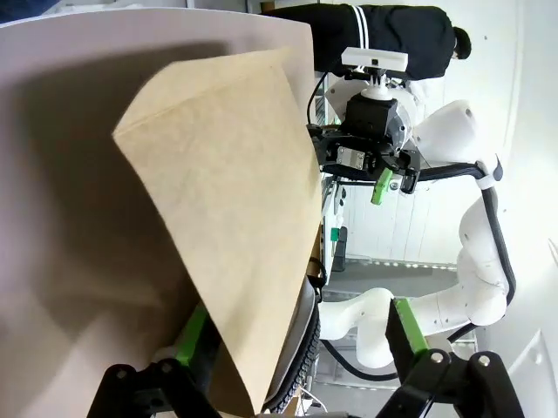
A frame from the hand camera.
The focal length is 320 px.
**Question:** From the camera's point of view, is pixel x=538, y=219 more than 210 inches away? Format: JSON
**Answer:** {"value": false}

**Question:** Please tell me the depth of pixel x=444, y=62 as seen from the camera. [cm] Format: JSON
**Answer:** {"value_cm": 127.7}

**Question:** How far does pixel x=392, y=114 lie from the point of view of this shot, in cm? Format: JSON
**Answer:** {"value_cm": 35.4}

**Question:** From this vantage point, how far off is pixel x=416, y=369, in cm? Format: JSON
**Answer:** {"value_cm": 8.6}

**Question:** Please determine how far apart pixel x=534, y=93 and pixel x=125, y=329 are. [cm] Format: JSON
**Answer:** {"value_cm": 321.8}

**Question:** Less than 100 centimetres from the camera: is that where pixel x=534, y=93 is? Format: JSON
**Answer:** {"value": false}

